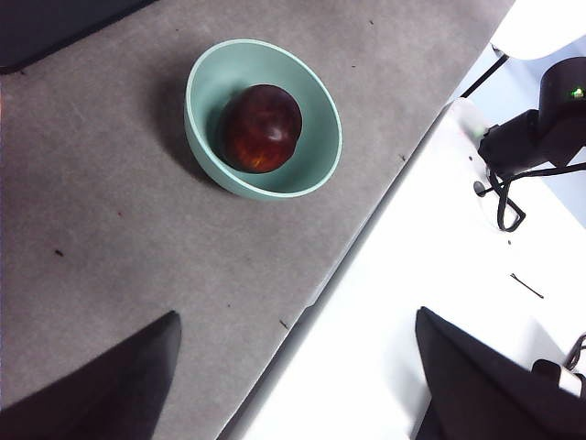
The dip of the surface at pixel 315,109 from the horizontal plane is 73°.
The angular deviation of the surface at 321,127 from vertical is 21°.
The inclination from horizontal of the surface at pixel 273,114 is 14°.
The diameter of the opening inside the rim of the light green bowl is 114 millimetres.
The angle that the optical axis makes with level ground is 57°.
